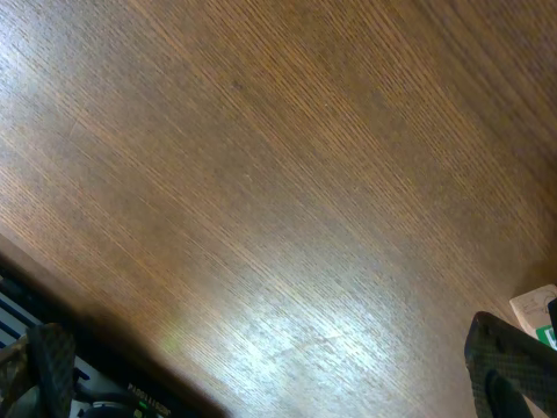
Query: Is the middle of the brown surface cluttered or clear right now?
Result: Clear, nothing on it
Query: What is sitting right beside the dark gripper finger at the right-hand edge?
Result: A small block with a green marking
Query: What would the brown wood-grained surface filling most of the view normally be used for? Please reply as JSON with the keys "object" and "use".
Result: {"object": "tabletop", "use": "holding things up so people can work or eat at it"}
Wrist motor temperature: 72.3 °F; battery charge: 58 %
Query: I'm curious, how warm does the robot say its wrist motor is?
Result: The wrist motor is at 72.3 °F.
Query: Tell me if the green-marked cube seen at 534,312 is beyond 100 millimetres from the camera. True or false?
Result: true
